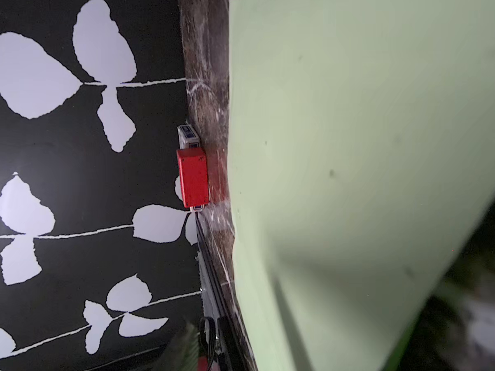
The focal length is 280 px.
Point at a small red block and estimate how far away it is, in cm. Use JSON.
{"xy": [192, 161], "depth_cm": 30.0}
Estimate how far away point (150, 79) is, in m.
0.409
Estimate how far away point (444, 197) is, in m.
0.052
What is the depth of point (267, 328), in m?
0.164
